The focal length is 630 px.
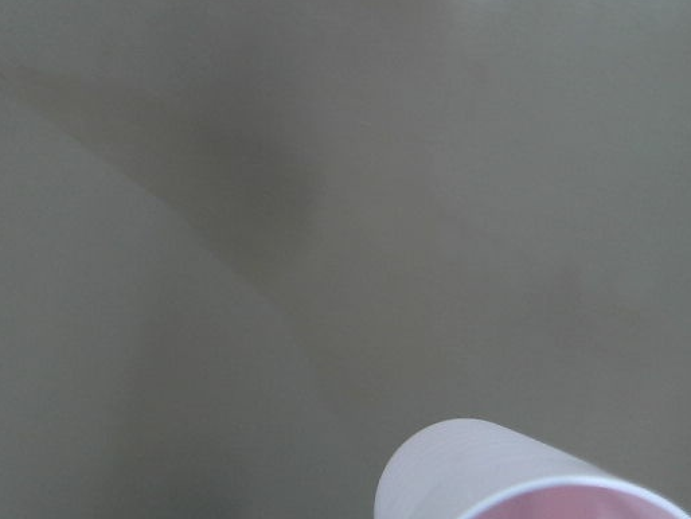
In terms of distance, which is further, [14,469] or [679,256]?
[679,256]

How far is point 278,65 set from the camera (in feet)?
1.092

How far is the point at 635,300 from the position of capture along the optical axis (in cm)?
36.8

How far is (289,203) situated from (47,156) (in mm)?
129

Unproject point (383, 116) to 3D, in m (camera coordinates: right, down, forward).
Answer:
(0.021, -0.079, 0.343)

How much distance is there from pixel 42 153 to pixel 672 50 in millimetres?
352

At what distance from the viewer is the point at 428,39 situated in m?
0.345

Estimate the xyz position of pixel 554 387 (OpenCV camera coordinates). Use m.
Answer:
(0.122, 0.075, 0.367)

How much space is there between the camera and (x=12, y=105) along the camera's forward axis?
0.321 meters

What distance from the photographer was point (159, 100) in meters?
0.328

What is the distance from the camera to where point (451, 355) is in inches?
14.13

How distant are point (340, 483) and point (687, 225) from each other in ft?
0.822

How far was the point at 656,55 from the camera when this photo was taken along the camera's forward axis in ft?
1.165

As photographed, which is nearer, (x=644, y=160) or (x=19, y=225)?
(x=19, y=225)

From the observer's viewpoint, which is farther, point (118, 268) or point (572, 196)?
point (572, 196)

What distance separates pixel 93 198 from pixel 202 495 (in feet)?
0.574

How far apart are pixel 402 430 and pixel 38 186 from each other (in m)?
0.240

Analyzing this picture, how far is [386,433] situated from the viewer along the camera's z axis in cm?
35.9

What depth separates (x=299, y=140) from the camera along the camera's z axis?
33.8 cm

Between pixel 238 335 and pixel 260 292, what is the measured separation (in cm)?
2.7

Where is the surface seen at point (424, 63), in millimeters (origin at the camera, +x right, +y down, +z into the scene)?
(43, -108, 345)
